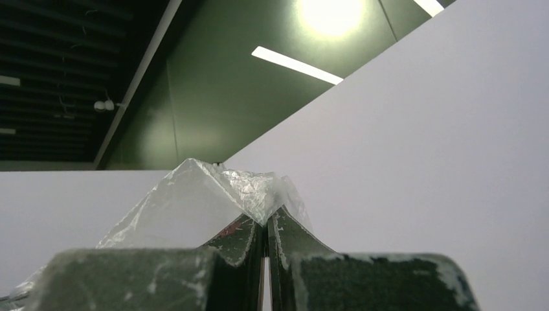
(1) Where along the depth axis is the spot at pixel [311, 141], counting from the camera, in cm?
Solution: 59.0cm
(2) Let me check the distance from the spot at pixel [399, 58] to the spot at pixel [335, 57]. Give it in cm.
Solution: 34.2cm
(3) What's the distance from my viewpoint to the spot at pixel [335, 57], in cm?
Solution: 76.9cm
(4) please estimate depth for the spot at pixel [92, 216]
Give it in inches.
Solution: 24.6in
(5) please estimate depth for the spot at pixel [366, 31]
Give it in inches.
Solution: 27.3in
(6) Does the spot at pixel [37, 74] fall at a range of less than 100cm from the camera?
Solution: No
